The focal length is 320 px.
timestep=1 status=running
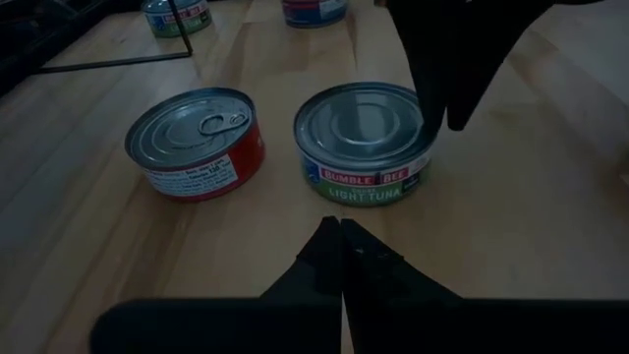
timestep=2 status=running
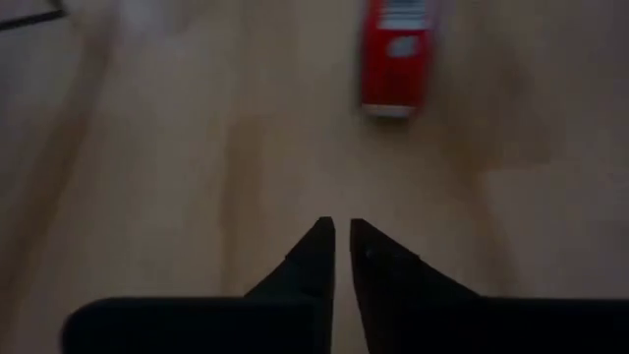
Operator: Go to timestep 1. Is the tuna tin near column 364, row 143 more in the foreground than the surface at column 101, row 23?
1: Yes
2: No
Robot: 1: Yes
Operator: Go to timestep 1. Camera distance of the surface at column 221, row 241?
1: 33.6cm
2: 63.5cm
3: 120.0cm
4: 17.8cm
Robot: 4: 17.8cm
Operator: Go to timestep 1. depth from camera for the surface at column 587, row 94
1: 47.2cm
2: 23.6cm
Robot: 2: 23.6cm
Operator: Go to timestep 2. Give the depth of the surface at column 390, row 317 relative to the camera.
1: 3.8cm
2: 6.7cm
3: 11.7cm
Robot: 2: 6.7cm
